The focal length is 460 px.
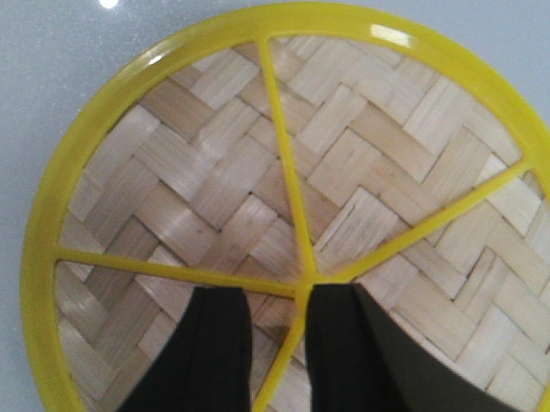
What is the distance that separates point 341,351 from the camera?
0.091m

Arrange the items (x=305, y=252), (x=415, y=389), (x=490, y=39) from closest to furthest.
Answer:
(x=415, y=389) < (x=305, y=252) < (x=490, y=39)

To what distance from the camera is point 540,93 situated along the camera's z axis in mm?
199

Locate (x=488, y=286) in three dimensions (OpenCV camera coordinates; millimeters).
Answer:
(75, 28, 165)

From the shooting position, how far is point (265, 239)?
15.6 cm

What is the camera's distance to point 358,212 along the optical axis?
0.518 ft

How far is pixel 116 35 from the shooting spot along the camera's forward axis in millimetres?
194

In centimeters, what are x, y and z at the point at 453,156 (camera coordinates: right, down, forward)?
(6.5, -1.8, 16.7)

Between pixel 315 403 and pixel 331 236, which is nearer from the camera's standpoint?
pixel 315 403

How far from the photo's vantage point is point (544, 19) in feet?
0.656

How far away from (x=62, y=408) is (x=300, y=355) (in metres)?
0.090

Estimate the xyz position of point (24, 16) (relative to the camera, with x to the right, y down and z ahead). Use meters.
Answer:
(-0.106, -0.080, 0.193)

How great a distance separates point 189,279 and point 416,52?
0.119 metres

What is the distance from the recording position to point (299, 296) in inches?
5.97

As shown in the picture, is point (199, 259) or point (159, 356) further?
point (199, 259)

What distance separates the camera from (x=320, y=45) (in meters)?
0.172

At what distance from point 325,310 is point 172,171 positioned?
0.277 ft

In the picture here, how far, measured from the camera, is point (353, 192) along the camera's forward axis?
159 mm

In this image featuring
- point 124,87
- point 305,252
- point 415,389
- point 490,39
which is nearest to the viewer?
point 415,389

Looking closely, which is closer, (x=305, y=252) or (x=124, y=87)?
(x=305, y=252)

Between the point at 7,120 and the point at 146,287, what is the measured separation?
98 millimetres

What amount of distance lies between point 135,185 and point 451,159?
0.114m

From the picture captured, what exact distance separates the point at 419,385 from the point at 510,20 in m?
0.183
